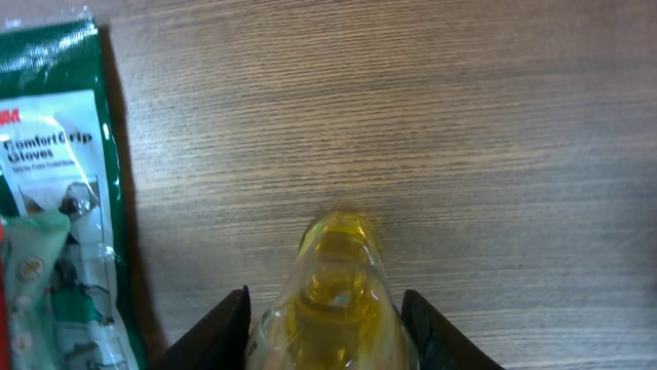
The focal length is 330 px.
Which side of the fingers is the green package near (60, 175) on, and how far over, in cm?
15.0 centimetres to the left, roughly.
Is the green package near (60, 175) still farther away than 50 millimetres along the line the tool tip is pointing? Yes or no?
yes
